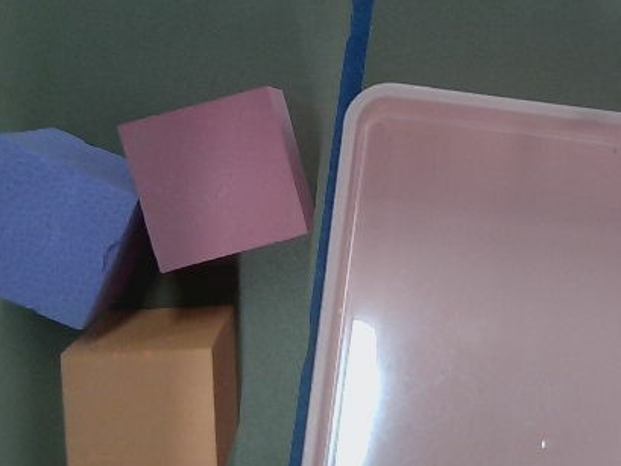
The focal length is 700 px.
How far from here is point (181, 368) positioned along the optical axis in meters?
0.294

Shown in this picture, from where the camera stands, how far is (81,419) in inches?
11.75

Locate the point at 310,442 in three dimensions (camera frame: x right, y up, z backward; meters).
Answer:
(0.000, -0.073, -0.250)

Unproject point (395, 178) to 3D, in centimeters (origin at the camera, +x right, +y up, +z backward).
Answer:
(4.0, 2.6, -33.0)

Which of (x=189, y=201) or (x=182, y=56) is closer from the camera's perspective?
(x=189, y=201)

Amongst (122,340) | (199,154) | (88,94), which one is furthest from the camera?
(88,94)

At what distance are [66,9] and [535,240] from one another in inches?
9.60

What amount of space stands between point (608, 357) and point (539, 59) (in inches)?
5.96

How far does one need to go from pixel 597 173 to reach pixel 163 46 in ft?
0.700

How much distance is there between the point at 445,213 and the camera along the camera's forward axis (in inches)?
13.09

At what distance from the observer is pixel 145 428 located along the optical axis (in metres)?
0.298

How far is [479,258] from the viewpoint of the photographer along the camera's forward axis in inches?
13.22

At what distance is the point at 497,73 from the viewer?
319mm

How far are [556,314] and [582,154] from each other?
8.0 cm

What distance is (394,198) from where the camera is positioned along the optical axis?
0.332m

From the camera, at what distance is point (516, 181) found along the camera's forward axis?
32.8 centimetres

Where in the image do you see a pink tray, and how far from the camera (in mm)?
[576, 328], 340 mm

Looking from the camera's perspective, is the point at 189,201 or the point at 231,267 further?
the point at 231,267
